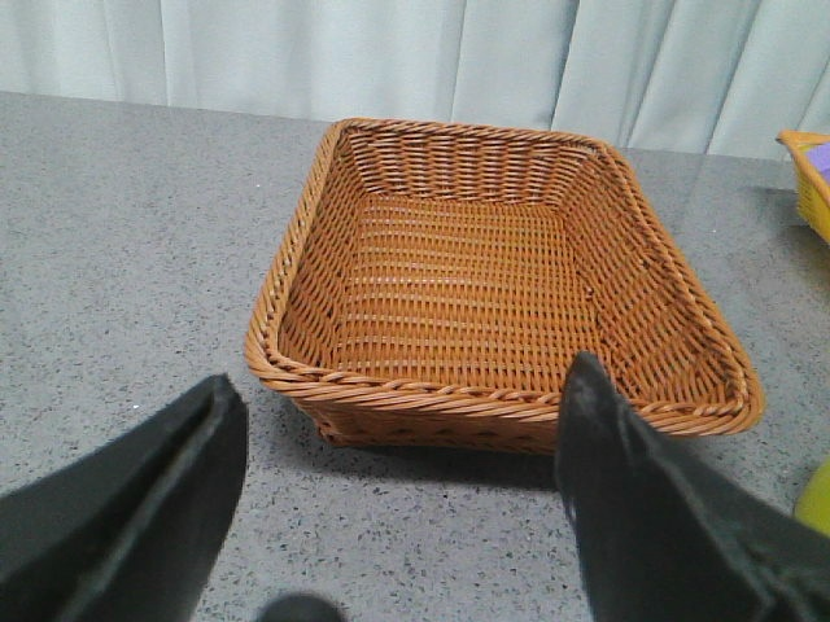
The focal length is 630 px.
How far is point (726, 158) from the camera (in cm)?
74.2
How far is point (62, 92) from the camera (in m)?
0.702
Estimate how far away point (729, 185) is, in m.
0.670
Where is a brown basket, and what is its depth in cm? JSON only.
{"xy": [454, 258], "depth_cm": 47.8}
